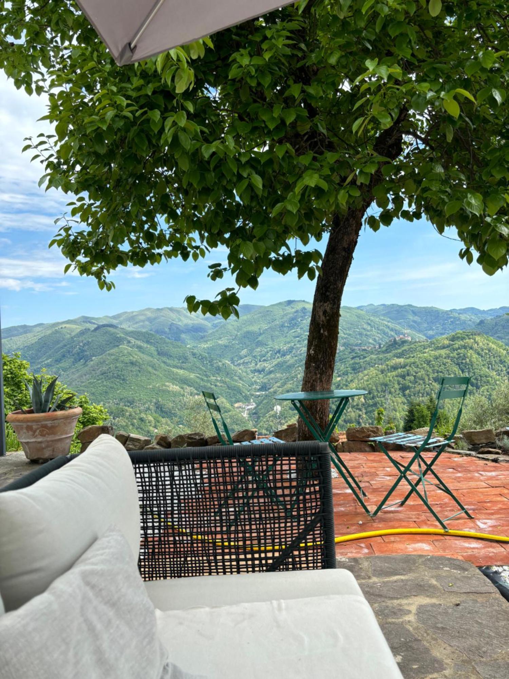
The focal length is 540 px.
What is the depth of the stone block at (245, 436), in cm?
585.5
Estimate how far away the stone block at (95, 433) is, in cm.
587.5
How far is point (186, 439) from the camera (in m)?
5.80
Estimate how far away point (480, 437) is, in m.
5.76
